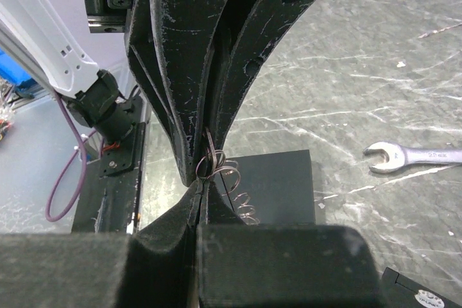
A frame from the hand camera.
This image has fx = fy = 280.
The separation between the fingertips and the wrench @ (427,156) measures 300 millimeters.
